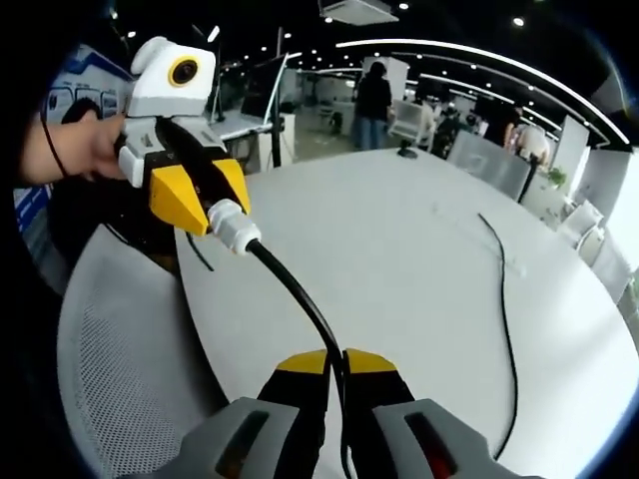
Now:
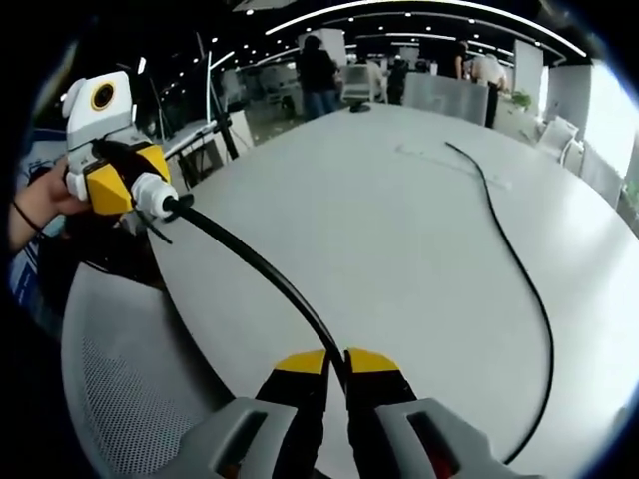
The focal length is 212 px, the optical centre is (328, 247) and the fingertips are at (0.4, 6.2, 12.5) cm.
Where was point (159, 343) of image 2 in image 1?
[162, 331]
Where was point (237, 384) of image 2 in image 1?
[233, 388]
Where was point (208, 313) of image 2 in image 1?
[221, 320]
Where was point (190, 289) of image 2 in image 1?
[207, 290]
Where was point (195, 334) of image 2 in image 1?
[201, 333]
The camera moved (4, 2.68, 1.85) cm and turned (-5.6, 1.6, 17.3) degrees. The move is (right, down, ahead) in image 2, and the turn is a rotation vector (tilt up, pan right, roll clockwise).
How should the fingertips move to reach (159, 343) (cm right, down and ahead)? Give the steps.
Match in image 1: (162, 331)
Lens distortion: too large to triangulate
Estimated depth ~ 20.2 cm
Right of the camera ~ -23.9 cm
Down from the camera ~ 13.6 cm
From the fingertips = (right, down, depth) - fingertips = (-23.9, 13.6, 20.2) - (0.4, 6.2, 12.5) = (-24.3, 7.4, 7.7) cm
If I closed now, would that point be between the fingertips? no
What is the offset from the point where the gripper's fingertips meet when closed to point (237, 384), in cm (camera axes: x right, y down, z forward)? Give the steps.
Match in image 1: (233, 388)
Lens distortion: too large to triangulate
Estimated depth ~ 17.9 cm
Right of the camera ~ -10.0 cm
Down from the camera ~ 15.0 cm
From the fingertips = (right, down, depth) - fingertips = (-10.0, 15.0, 17.9) - (0.4, 6.2, 12.5) = (-10.4, 8.8, 5.4) cm
If I closed now, would that point be between the fingertips? no
